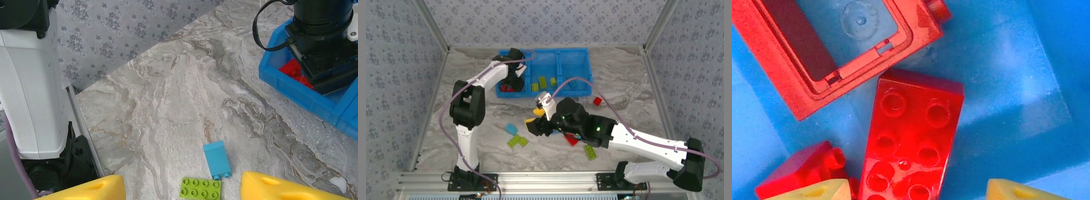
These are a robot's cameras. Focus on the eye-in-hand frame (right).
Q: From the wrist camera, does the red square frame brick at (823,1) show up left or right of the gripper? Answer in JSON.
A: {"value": "left"}
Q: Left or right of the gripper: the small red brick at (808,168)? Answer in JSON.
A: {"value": "left"}
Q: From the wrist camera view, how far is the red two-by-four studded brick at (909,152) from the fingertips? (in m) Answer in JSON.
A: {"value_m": 0.019}
